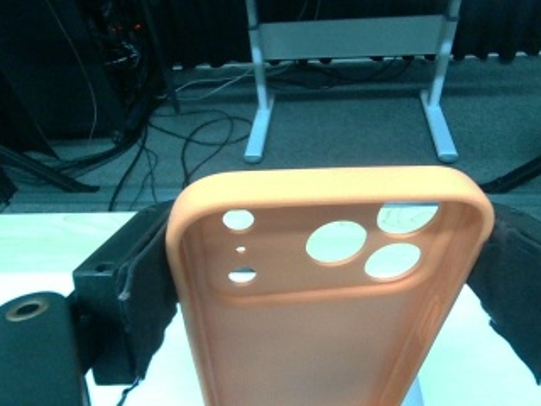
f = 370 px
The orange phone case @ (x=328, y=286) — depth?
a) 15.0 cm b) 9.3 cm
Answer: b
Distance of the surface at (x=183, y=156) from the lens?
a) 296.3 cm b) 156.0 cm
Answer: b
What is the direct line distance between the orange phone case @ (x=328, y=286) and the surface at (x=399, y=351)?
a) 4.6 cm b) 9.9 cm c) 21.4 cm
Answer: a
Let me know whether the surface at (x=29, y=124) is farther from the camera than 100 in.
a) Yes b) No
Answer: b
